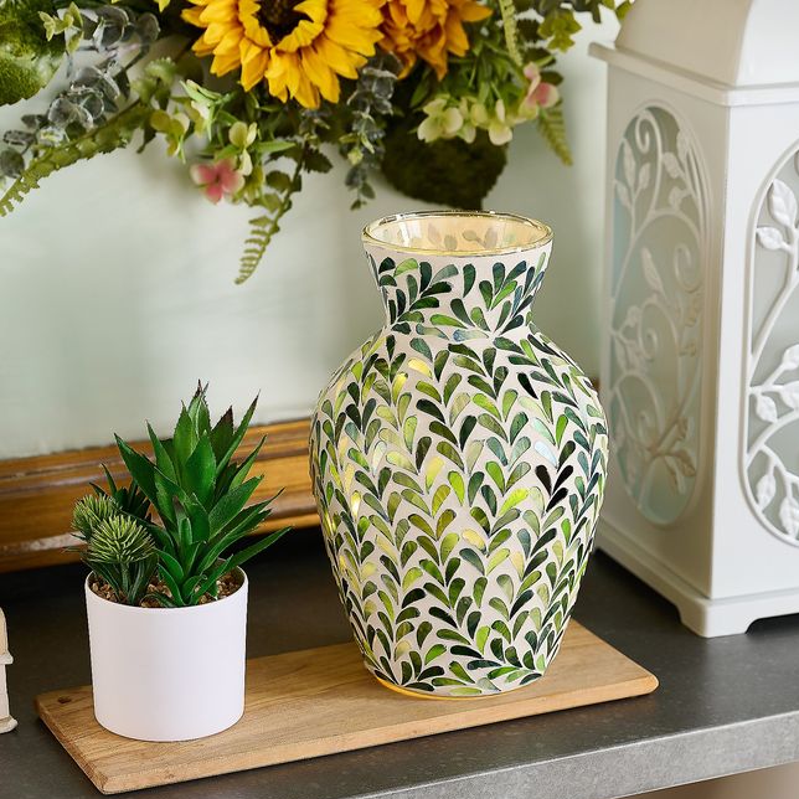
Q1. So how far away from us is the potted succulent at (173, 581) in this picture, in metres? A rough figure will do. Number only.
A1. 1.2

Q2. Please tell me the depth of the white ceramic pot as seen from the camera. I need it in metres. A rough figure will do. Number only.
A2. 1.2

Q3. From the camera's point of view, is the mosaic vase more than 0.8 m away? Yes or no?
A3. yes

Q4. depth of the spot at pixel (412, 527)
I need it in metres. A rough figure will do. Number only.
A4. 1.2

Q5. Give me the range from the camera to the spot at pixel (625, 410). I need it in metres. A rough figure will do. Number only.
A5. 1.5

